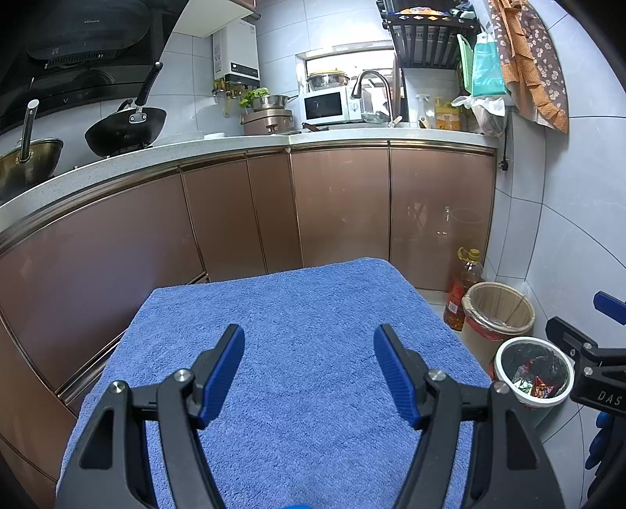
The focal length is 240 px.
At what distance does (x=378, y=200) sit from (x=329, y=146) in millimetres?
313

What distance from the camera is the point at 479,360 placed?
60.8 centimetres

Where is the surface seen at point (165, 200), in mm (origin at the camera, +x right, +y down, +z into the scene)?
(-368, -160, 522)

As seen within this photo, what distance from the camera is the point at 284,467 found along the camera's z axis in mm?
177

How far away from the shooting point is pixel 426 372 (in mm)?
75

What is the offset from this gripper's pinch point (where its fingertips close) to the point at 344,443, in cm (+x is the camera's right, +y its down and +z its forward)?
(3.7, 15.4, 6.8)

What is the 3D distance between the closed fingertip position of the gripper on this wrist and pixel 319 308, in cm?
29.0

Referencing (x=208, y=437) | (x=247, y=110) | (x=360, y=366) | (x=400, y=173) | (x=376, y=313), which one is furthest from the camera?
(x=247, y=110)

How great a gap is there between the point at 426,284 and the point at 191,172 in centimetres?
105.8

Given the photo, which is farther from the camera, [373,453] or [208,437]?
[208,437]

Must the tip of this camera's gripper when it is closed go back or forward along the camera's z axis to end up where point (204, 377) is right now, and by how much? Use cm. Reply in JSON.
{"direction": "back", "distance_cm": 5.9}

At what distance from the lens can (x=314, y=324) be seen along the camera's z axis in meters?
0.38

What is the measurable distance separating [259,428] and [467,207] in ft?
3.31

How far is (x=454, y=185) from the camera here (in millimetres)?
803

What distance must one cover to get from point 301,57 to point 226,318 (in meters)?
1.83

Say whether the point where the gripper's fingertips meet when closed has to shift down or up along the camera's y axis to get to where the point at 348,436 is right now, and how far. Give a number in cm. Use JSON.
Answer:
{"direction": "down", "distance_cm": 15.0}

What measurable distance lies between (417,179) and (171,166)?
873 millimetres

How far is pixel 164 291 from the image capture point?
0.51 m

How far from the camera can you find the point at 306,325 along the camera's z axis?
1.244ft

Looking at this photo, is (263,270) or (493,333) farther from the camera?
(263,270)

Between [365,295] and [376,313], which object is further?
[365,295]

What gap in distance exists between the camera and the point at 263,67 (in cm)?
132.2

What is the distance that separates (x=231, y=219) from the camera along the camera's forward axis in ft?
2.52

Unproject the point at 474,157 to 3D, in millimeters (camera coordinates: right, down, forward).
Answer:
(647, -417, 713)

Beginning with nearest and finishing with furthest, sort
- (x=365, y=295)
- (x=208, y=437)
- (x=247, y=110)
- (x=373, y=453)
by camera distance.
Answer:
(x=373, y=453) → (x=208, y=437) → (x=365, y=295) → (x=247, y=110)

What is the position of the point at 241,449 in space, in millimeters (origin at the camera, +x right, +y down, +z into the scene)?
(-74, 202, 196)

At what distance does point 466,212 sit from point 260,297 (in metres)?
0.87
